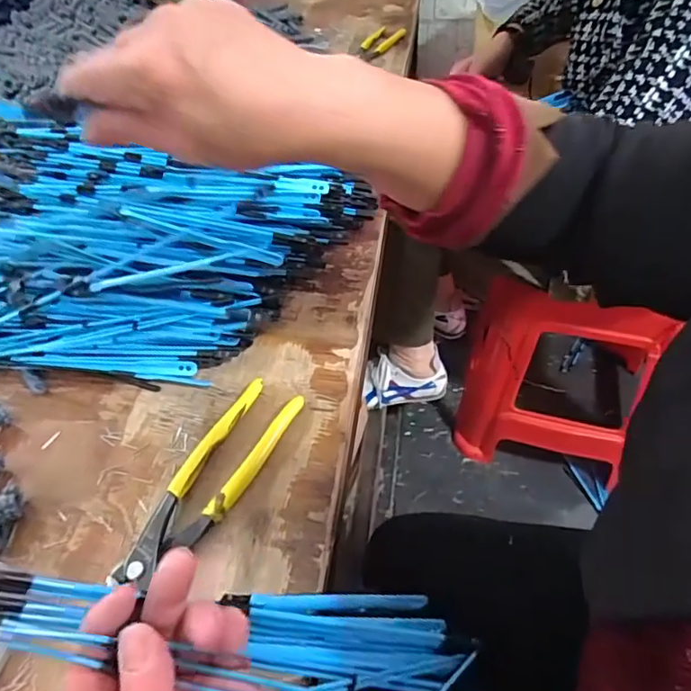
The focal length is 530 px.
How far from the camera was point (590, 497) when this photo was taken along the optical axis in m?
1.197

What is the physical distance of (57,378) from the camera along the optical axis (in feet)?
1.494

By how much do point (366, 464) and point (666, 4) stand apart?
87.4 centimetres

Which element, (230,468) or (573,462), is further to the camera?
(573,462)

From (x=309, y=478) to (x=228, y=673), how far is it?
136 millimetres

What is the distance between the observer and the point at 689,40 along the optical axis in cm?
42.7

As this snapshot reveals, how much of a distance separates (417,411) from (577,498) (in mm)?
401

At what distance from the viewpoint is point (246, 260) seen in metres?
0.426

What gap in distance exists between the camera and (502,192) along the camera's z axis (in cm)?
26.3

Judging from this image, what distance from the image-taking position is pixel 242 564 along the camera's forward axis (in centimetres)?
35.1

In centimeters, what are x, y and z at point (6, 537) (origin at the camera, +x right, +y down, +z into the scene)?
(-22.1, 12.2, 36.7)

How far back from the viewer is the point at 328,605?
13.09 inches

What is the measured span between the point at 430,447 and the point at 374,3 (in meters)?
1.063

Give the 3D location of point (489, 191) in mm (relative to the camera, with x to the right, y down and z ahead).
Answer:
(74, -80, 263)

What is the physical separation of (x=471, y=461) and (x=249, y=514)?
98.0cm

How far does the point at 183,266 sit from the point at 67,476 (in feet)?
0.563

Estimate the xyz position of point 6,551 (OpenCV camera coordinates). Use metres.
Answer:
(-0.219, 0.130, 0.365)

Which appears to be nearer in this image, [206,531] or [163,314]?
[206,531]

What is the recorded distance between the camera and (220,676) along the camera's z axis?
10.38 inches

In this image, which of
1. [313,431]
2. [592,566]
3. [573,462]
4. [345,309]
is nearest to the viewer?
[592,566]

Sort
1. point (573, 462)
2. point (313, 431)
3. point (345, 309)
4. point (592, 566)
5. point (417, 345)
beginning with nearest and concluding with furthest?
point (592, 566)
point (313, 431)
point (345, 309)
point (417, 345)
point (573, 462)

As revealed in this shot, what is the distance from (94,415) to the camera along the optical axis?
43.0cm

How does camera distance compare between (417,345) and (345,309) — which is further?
(417,345)
